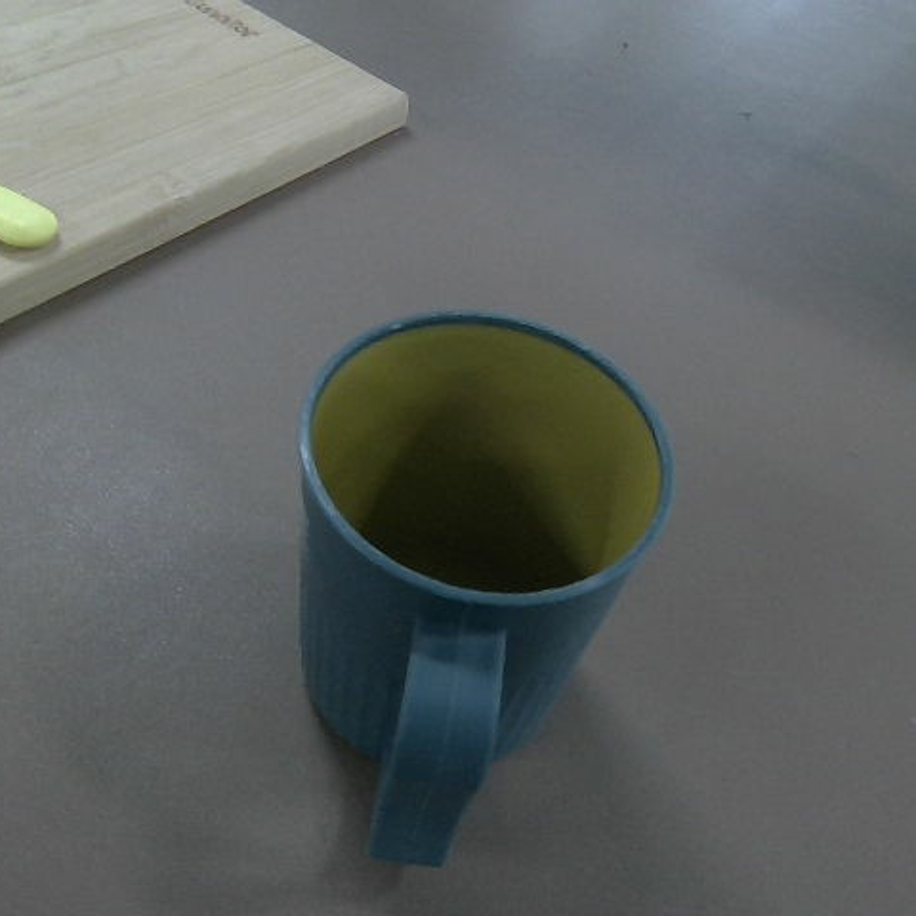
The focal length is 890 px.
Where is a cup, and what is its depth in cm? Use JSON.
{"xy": [485, 462], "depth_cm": 25.0}
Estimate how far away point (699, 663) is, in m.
0.279
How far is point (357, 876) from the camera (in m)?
0.219
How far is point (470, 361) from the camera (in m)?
0.225
